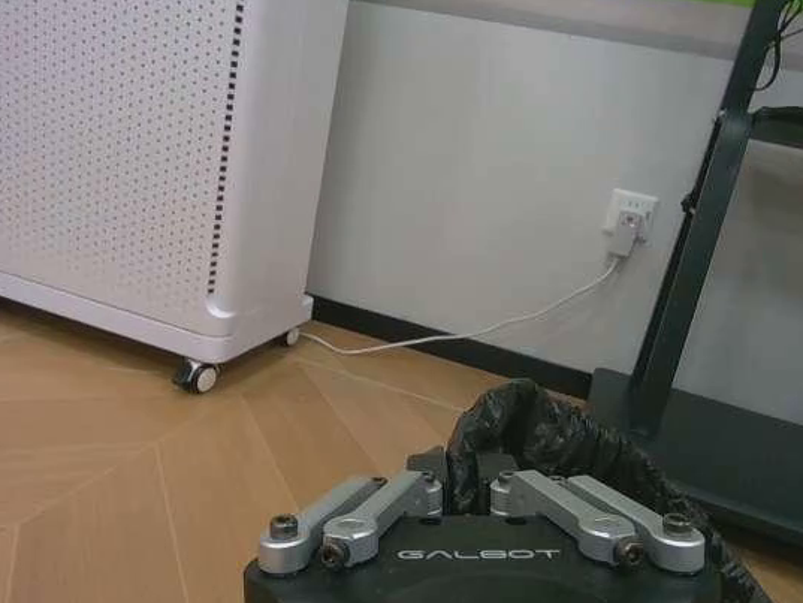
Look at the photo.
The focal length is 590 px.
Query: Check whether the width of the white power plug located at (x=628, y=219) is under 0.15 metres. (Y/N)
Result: Y
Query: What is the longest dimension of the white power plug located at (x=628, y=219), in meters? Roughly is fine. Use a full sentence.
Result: The maximum extent of the white power plug located at (x=628, y=219) is roughly 0.13 metres.
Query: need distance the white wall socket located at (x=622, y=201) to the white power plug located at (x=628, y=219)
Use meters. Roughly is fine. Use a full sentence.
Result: Measured point to point, the white wall socket located at (x=622, y=201) and the white power plug located at (x=628, y=219) are 0.04 metres apart.
